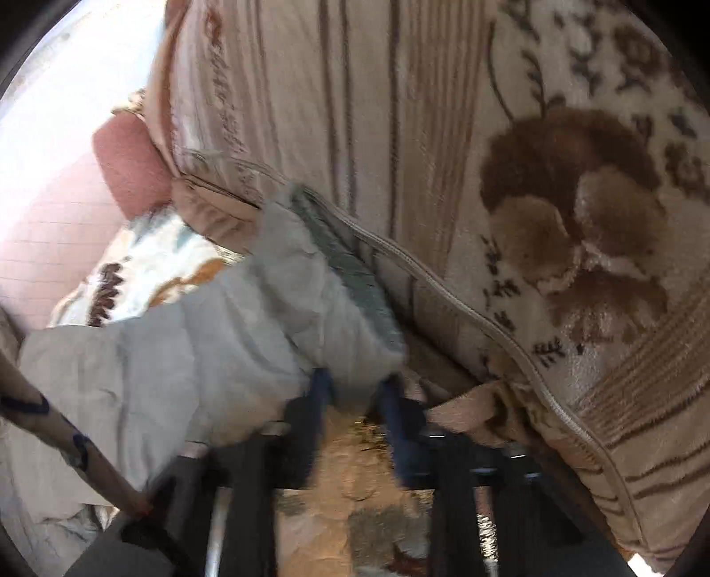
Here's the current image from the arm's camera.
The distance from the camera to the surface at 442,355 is 6 in.
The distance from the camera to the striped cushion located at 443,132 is 3 in.
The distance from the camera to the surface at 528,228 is 3 in.
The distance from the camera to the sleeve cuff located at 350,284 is 5 in.
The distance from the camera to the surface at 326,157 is 5 in.
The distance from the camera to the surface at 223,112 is 7 in.
